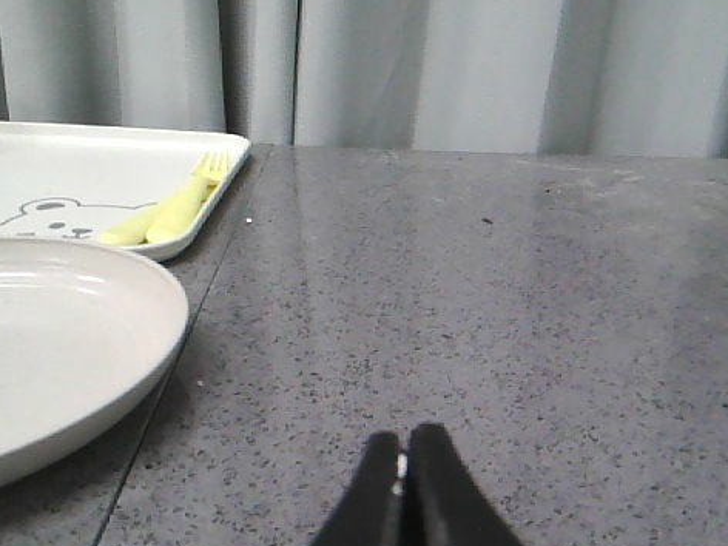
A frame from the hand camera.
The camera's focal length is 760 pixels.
- the camera and the spot at (x=667, y=444) more than 50 cm apart? True or false?
- False
- the camera and the spot at (x=449, y=415) more than 20 cm apart? True or false?
- True
- the camera and the spot at (x=440, y=415) more than 70 cm apart? True or false?
- False
